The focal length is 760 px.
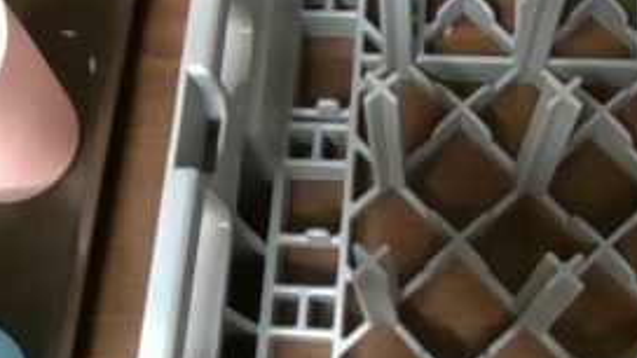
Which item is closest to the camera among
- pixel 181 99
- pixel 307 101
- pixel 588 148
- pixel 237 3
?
pixel 181 99

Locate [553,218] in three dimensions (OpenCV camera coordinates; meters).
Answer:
(0.092, 0.016, 0.290)

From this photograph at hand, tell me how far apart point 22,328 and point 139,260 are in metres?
0.05

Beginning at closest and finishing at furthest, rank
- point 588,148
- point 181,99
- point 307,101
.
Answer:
1. point 181,99
2. point 588,148
3. point 307,101

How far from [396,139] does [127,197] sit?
5.25 inches

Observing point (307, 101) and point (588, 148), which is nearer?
point (588, 148)

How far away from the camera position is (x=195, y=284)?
0.21 meters

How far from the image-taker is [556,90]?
21.7 centimetres

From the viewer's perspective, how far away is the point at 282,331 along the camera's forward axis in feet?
0.92

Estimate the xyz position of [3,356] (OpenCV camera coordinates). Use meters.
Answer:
(-0.116, 0.066, 0.282)

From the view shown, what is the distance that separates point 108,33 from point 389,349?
0.619 feet

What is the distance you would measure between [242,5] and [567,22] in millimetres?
136

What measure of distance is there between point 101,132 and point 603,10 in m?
0.21

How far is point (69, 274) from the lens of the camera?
0.32 metres

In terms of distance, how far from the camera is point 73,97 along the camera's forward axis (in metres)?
0.34

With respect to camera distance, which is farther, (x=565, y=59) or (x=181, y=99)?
(x=565, y=59)

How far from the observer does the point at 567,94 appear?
21.4 centimetres

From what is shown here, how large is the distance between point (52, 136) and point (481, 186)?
0.17 meters

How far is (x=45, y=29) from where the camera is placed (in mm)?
358

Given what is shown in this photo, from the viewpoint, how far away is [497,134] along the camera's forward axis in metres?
0.31

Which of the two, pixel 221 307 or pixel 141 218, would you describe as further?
pixel 141 218

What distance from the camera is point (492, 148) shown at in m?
0.29

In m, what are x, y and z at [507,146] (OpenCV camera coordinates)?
(0.077, -0.013, 0.307)
